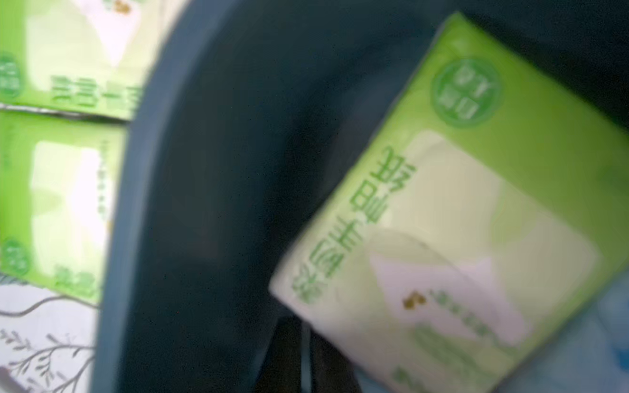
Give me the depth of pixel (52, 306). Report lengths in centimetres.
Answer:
14.5
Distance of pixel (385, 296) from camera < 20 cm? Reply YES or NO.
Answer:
YES
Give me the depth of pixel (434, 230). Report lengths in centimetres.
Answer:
6.7
